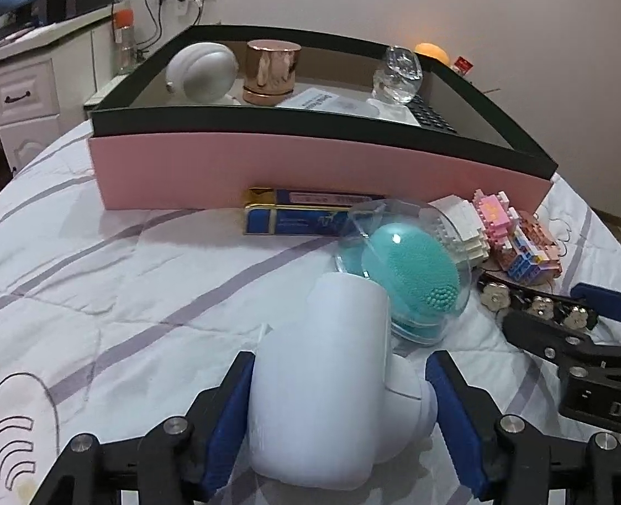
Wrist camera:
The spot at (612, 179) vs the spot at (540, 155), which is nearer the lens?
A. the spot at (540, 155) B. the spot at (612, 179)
A
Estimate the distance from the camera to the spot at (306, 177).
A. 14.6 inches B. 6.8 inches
B
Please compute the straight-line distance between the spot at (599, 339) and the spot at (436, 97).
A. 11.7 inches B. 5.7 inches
A
